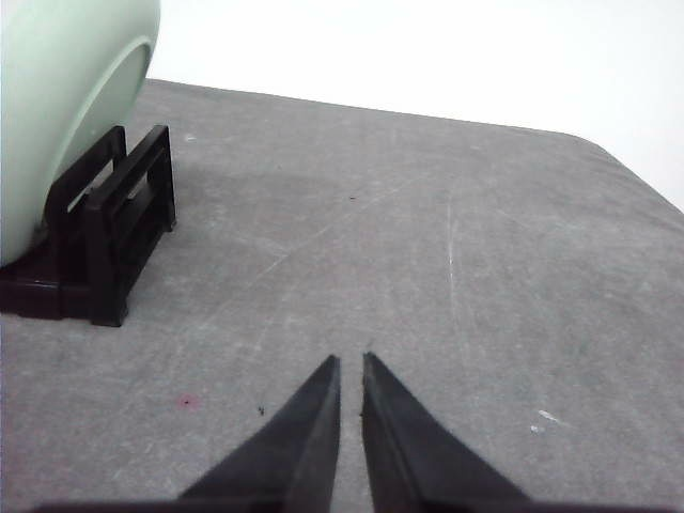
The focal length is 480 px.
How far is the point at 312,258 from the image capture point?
0.363 meters

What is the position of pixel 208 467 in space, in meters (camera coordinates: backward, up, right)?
(-0.216, -0.094, -0.063)

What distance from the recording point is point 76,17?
20.0 centimetres

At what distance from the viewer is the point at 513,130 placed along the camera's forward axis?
2.350 feet

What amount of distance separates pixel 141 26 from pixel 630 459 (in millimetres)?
336

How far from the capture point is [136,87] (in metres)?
0.326

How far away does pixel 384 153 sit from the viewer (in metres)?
0.564

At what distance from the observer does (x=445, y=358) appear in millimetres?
295

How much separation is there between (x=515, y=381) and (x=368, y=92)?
502mm

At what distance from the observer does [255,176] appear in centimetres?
46.3

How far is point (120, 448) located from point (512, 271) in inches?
11.70

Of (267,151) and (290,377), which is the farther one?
(267,151)

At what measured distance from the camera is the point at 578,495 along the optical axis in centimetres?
23.1

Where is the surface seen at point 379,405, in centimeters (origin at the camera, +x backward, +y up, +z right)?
(-9.4, -2.9, 0.6)

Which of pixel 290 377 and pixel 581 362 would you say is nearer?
pixel 290 377

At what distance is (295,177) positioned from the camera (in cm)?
47.3

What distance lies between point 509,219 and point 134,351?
13.70 inches

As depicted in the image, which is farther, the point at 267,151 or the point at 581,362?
the point at 267,151

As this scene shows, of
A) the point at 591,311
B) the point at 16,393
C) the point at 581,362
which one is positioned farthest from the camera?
the point at 591,311

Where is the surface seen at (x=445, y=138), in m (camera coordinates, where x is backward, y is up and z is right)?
(-0.642, 0.155, 0.124)

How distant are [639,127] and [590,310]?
48.8 centimetres

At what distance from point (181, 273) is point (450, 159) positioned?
366 mm

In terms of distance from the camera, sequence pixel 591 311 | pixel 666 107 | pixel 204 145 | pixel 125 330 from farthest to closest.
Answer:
pixel 666 107 → pixel 204 145 → pixel 591 311 → pixel 125 330
